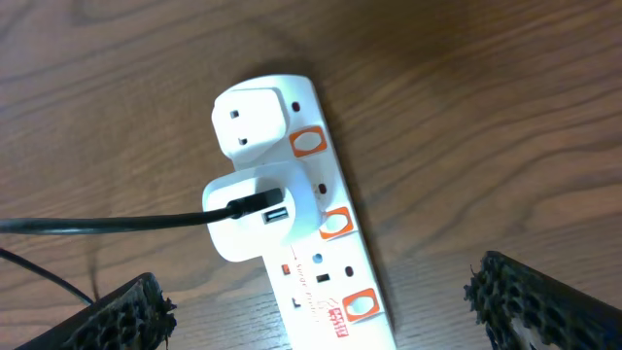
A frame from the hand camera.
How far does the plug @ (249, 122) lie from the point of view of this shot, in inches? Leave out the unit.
8
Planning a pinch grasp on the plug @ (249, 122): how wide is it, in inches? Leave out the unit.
2
